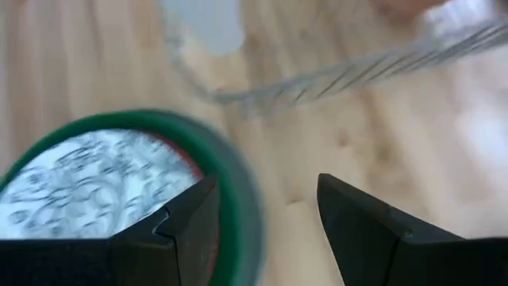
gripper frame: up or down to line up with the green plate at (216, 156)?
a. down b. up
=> a
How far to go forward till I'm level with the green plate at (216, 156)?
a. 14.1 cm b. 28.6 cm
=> a
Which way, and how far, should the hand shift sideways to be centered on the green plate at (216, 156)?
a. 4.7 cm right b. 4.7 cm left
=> b
